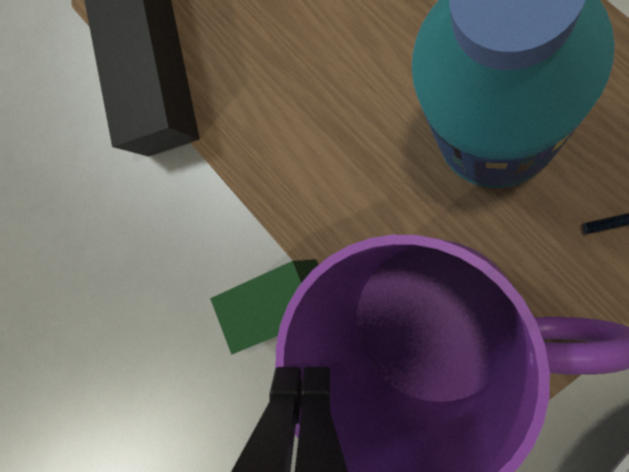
> how much further forward from the gripper tips to the block at pixel <142, 75>
0.140 m
> how far to strafe and how far to raise or lower to aim at the bottle
right by 0.056 m, up by 0.094 m
> how far till the fingertips are even with the mug
0.093 m
> With 0.068 m more along my pointing direction, would I still be short of the block at pixel <258, 305>? Yes or no?
yes
> find the forward offset of the point at <388, 297> from the fingertips along the gripper's axis
0.105 m
> distance camera the bottle
0.138 m
> Give the straight-line distance between the point at <573, 172> and the tool tip.
0.172 m
